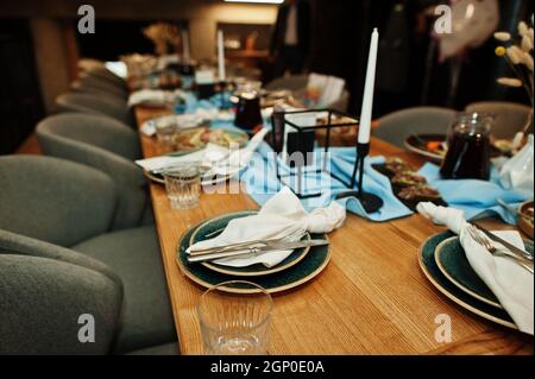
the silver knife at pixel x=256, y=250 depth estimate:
34.0 inches
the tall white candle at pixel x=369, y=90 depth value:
38.5 inches
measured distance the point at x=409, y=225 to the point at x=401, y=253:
4.8 inches
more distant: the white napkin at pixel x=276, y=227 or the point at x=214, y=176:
the point at x=214, y=176
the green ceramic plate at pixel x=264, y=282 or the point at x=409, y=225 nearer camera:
the green ceramic plate at pixel x=264, y=282
